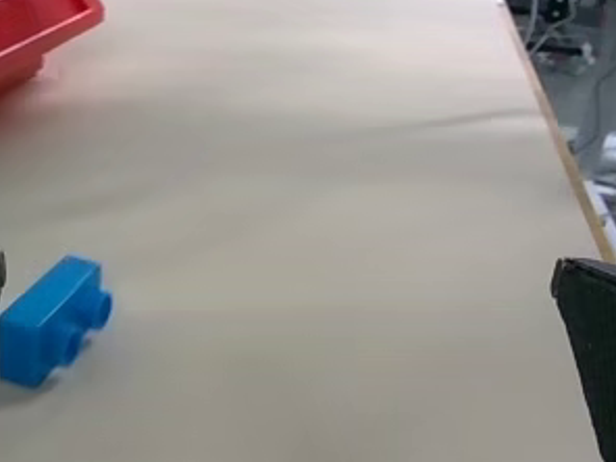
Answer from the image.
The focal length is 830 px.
**Question:** Can you tell if point 540,232 is more than 0.1 m away from the camera?
A: No
B: Yes
**Answer:** B

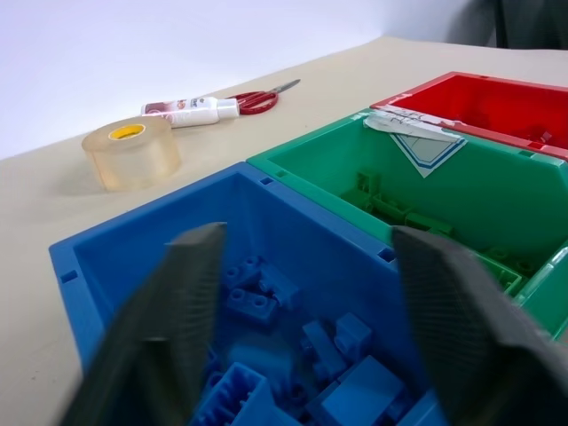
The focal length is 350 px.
**Question:** Can you tell if point 387,158 is more than 0.7 m away from the camera?
A: Yes
B: No
**Answer:** B

